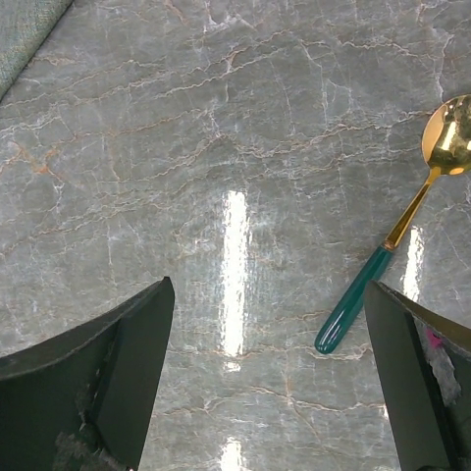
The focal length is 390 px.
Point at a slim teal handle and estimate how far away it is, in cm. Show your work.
Location: (347, 309)
Edge pixels: (319, 352), (386, 250)
Size in the image = sqrt((386 - 319)**2 + (352 - 250)**2) = 122 px
Real size ~ 8.3 cm
Depth = focal length * real size / size in the image = 390 * 8.3 / 122 = 26.5 cm
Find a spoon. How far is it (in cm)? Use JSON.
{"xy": [463, 130], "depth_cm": 20.8}
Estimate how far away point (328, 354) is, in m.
0.271
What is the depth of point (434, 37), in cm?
22.7
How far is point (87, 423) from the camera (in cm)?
8.1
